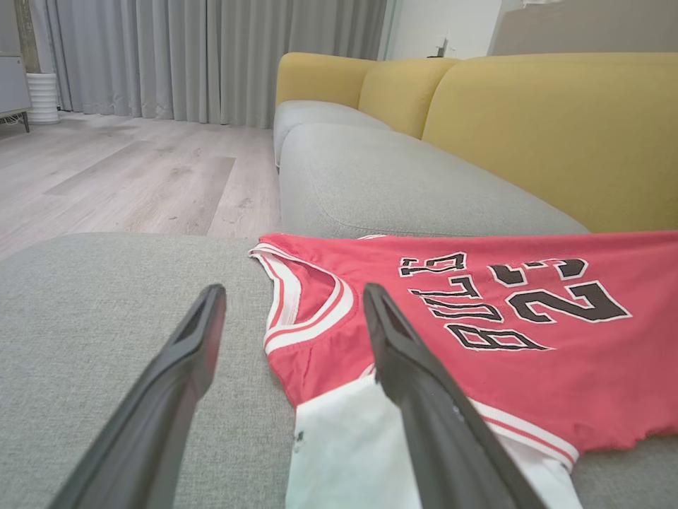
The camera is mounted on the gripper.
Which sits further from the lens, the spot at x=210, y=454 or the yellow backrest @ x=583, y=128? yellow backrest @ x=583, y=128
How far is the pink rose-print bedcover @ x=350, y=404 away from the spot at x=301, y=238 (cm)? Not in view.
